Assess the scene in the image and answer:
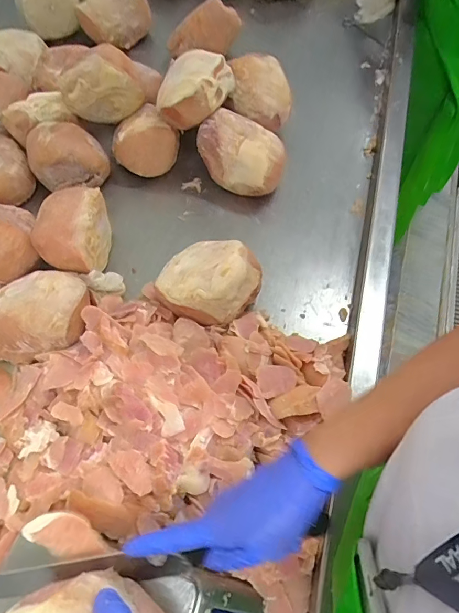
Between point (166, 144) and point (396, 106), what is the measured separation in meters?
0.431

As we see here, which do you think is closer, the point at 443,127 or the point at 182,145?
the point at 182,145

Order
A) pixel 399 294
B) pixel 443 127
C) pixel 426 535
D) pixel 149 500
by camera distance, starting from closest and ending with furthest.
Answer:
1. pixel 426 535
2. pixel 149 500
3. pixel 443 127
4. pixel 399 294

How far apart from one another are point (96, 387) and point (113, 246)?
278 mm

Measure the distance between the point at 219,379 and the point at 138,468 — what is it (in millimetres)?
143

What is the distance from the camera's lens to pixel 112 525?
0.467 m

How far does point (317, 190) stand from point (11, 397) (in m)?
0.606

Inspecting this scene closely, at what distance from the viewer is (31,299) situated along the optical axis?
55.5cm

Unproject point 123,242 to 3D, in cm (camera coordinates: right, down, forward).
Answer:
(-18.3, -11.1, 72.1)

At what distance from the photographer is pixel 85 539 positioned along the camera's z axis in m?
0.375

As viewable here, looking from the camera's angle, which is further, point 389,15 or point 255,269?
point 389,15

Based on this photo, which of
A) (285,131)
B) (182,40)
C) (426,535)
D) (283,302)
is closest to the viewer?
(426,535)

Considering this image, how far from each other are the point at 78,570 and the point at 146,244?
0.489 meters

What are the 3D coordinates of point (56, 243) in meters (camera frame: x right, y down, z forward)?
(-0.250, -0.091, 0.599)

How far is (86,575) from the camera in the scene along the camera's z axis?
33.9 cm

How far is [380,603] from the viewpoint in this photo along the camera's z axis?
29.6cm

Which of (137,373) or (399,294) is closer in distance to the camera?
(137,373)

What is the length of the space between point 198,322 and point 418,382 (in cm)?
30.9

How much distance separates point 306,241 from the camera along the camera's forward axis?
0.686 meters

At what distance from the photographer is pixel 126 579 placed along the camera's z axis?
0.366m

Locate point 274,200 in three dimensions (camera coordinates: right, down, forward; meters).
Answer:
(0.078, -0.183, 0.715)

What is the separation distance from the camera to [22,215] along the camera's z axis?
63.7cm

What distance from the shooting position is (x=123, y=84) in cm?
68.9
